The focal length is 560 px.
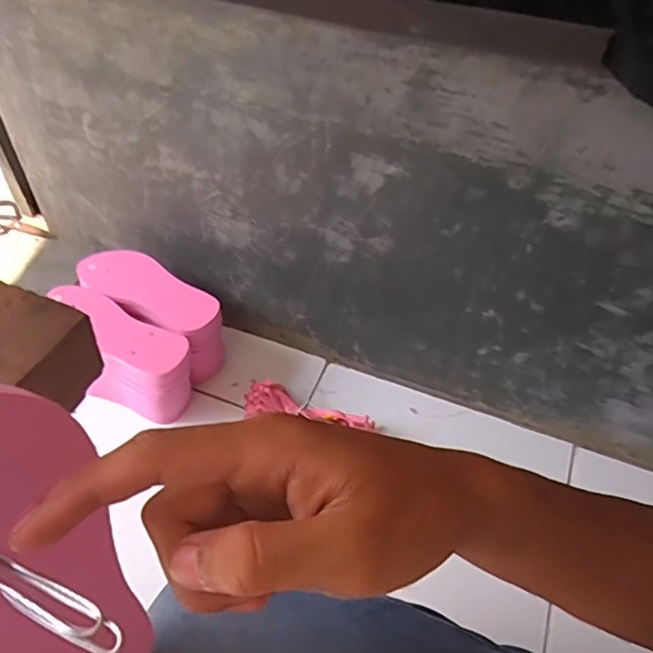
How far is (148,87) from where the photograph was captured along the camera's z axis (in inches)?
27.73

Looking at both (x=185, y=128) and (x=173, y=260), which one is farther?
(x=173, y=260)

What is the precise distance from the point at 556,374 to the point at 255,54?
1.810ft

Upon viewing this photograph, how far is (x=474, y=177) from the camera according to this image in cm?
61.6

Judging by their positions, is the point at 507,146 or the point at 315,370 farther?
the point at 315,370

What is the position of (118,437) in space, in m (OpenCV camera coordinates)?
(-0.312, 0.167, 0.847)

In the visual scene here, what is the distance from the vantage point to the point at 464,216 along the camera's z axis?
0.66 meters

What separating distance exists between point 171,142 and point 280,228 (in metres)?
0.18

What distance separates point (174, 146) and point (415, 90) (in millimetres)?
343

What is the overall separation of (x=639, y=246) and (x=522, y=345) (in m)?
0.20

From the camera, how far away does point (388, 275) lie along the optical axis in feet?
2.50

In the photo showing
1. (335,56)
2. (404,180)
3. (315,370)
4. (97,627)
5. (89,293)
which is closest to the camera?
(97,627)

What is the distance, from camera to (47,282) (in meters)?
0.99

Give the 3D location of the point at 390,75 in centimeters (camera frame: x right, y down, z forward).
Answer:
(6.5, -25.6, 57.7)

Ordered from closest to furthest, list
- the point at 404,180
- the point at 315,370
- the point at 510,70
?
1. the point at 510,70
2. the point at 404,180
3. the point at 315,370

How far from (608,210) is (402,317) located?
1.013 feet

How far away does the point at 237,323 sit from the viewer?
0.97 meters

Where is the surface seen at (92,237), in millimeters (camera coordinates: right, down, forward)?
(-399, -151, 963)

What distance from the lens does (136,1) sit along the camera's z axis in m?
0.63

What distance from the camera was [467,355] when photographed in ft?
2.65

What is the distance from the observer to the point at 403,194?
26.36 inches

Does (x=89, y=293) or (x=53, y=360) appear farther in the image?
(x=89, y=293)

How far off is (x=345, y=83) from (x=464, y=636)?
20.90 inches
